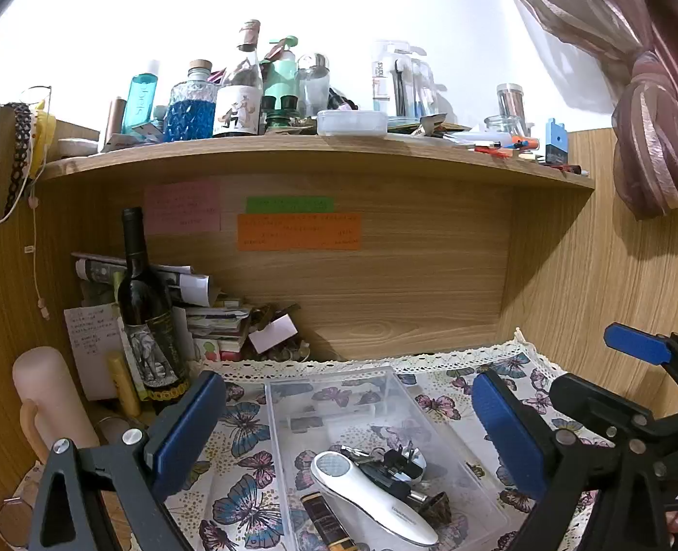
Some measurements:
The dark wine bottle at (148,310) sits 30 centimeters from the camera.
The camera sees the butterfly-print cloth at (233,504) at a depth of 22 centimeters.
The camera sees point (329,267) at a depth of 51 centimeters.
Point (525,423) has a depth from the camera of 7 centimeters.
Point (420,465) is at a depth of 25 centimeters.
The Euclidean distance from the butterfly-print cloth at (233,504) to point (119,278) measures 30 centimeters.
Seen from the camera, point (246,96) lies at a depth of 26 centimeters.
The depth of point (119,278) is 31 centimeters.
